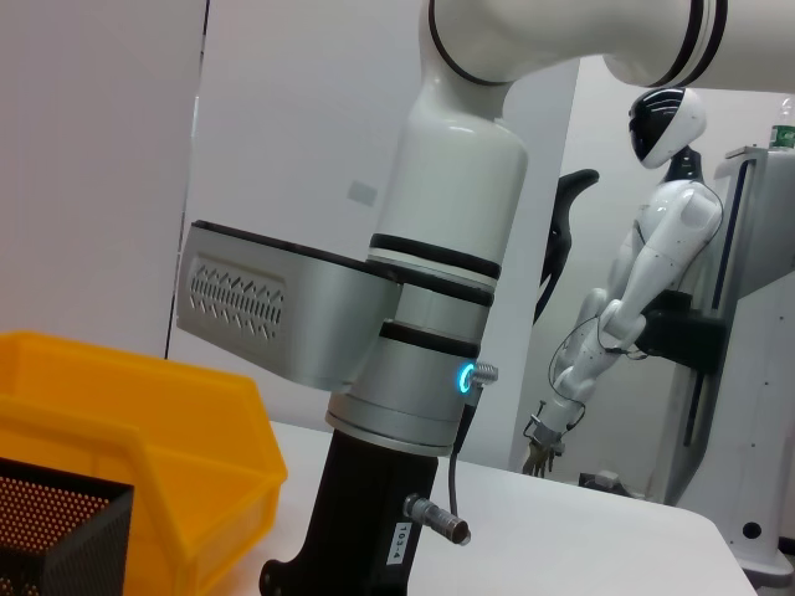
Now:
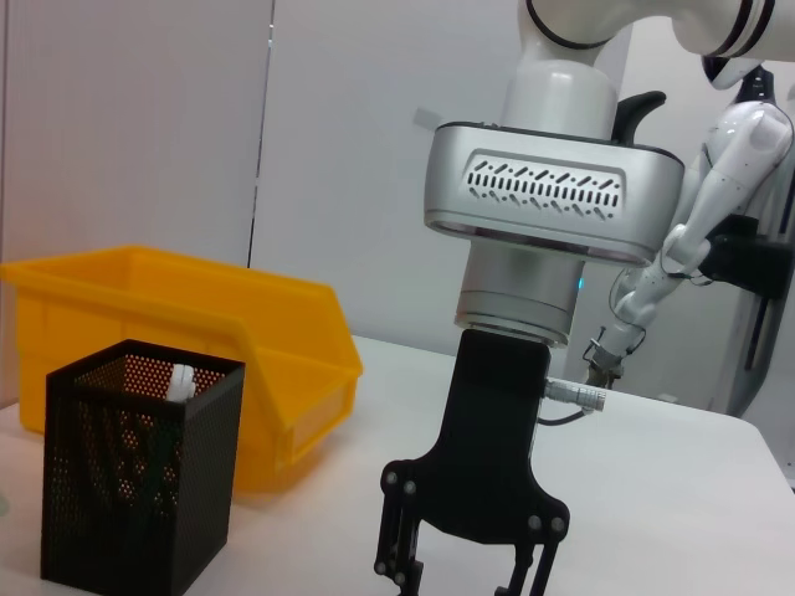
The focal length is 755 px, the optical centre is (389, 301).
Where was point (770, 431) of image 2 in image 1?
[712, 508]
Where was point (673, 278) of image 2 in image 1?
[611, 353]
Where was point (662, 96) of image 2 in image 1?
[595, 174]
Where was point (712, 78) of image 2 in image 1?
[642, 158]
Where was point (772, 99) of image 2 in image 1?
[700, 179]
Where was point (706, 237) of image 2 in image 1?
[641, 313]
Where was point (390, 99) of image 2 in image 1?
[323, 172]
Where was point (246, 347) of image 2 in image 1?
[142, 461]
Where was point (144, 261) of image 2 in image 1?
[35, 349]
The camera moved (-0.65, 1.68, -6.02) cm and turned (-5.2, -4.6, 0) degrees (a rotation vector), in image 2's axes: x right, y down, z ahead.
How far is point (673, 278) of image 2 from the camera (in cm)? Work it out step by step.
Match in image 1: (611, 353)
Lens distortion: small
Corrected for the turn = (611, 353) rotated by (5.2, 4.6, 0) degrees = (678, 285)
Shift in y = 285 - 278 = 7 px, too small to triangulate
Depth by eye: about 189.8 cm
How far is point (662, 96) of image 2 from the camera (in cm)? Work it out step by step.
Match in image 1: (595, 174)
Lens distortion: small
Corrected for the turn = (595, 174) rotated by (5.2, 4.6, 0) degrees = (667, 98)
Shift in x = 667 - 662 = 5 px, too small to triangulate
Depth by eye: about 202.8 cm
